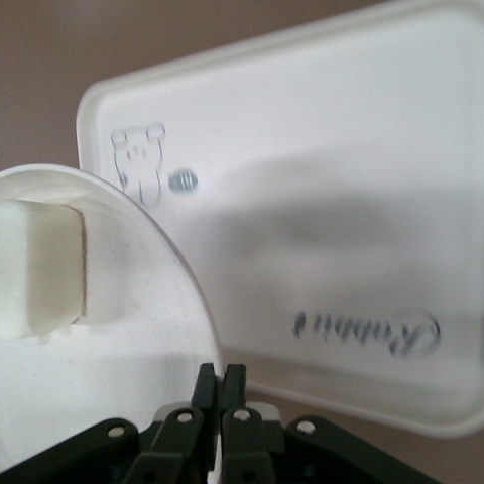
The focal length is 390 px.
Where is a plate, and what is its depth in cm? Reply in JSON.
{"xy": [323, 163], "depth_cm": 23.0}
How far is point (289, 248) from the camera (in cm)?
24.8
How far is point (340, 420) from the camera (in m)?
0.251
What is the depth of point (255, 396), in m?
0.283
